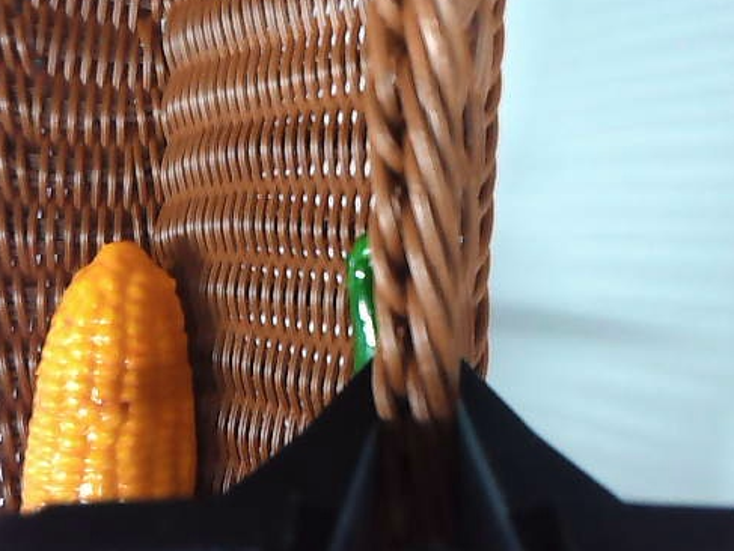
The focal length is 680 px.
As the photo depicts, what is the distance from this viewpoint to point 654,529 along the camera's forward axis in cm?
5.6

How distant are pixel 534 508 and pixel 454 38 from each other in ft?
0.219

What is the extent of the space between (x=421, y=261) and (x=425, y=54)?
31 millimetres

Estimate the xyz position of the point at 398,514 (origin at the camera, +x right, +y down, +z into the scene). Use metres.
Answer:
(0.005, 0.037, 0.108)

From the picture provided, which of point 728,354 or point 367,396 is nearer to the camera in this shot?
point 367,396

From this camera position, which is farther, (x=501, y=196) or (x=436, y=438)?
(x=501, y=196)

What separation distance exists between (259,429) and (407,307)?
12.1 centimetres

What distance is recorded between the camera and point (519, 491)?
0.083m

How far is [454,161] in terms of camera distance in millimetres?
103

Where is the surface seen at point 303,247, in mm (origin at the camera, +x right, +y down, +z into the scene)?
(-19, -8, 201)

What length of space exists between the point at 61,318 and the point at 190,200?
0.179ft

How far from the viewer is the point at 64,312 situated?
0.720 ft

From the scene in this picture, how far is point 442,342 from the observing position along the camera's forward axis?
4.15 inches

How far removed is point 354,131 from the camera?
0.187 metres

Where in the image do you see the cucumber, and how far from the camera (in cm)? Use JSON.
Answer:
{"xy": [362, 312], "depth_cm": 16.7}

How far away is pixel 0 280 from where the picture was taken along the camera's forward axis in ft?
0.754

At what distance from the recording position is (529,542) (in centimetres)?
7.3

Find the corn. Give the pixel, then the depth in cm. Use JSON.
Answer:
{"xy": [115, 378], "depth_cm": 20.9}

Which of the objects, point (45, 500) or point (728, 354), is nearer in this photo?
point (45, 500)
